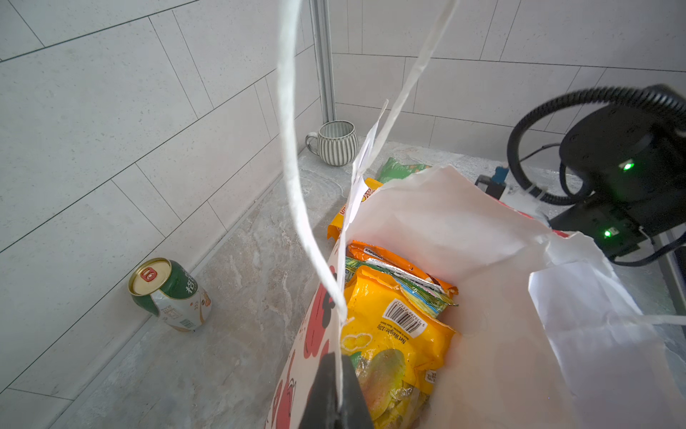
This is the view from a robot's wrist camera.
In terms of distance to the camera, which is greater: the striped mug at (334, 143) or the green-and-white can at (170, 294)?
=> The striped mug.
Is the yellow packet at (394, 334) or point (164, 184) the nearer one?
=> The yellow packet at (394, 334).
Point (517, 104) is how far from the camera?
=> 55.0 centimeters.
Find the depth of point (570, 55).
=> 46.6 centimeters.
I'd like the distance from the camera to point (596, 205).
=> 24.7 centimeters.
